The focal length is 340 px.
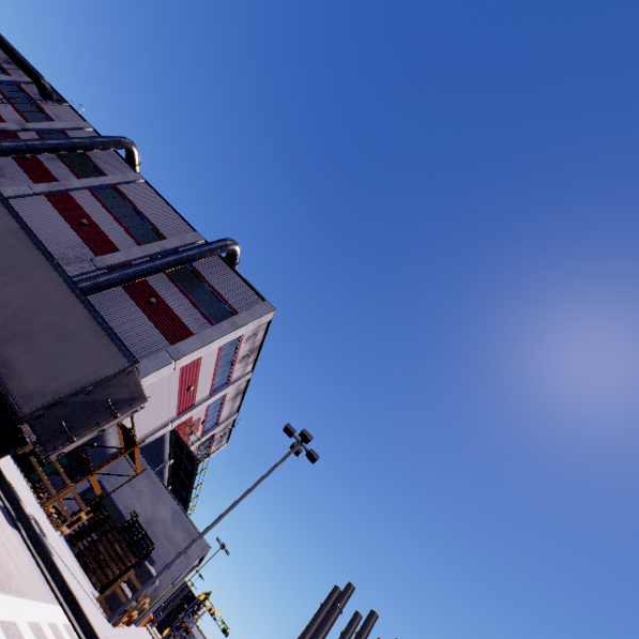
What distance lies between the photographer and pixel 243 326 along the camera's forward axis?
21804 mm

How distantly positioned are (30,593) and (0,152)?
27.5 meters

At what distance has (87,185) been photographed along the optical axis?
2508cm

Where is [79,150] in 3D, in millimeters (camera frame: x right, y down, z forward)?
(-18354, -12595, 25751)

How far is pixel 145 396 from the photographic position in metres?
10.1

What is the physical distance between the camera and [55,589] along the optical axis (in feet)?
27.3

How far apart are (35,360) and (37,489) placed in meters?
10.5

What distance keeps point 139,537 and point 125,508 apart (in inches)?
100

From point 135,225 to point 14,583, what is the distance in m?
23.3

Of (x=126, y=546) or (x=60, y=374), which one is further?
(x=126, y=546)

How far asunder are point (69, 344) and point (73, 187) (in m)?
21.0

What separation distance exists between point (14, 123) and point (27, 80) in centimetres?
819

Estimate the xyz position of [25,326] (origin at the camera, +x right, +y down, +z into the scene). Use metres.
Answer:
(-8.24, 0.22, 9.37)

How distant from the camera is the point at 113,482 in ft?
68.7

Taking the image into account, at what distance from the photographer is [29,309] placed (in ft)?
32.0

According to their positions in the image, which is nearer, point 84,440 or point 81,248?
point 84,440

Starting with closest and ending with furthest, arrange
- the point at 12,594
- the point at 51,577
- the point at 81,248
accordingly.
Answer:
the point at 12,594 → the point at 51,577 → the point at 81,248

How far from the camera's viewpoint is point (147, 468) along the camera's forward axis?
72.2ft

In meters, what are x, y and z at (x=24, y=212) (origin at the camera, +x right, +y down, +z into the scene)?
(-19.14, -6.77, 21.81)

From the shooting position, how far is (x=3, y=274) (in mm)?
10227

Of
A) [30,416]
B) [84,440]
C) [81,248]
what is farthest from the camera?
[81,248]

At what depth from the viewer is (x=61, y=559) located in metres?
10.2

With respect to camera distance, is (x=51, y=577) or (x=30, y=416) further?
(x=51, y=577)
